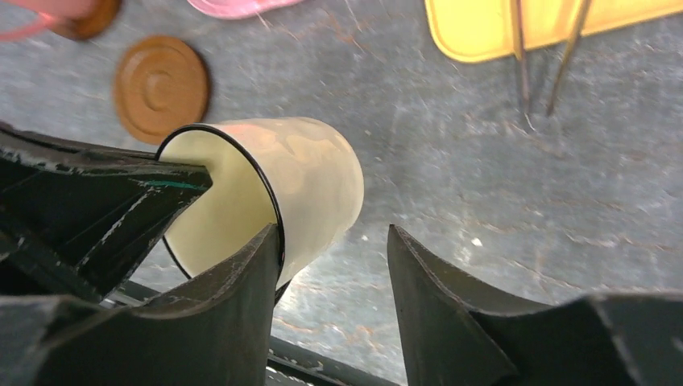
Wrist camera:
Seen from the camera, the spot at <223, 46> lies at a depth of 34.1 centimeters.
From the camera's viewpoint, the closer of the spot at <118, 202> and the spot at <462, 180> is the spot at <118, 202>.
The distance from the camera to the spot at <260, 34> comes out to 33.3 centimeters.
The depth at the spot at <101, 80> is 37.4 centimeters.
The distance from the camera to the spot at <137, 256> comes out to 16.3 centimeters.
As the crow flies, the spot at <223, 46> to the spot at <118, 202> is 24.3 centimeters.
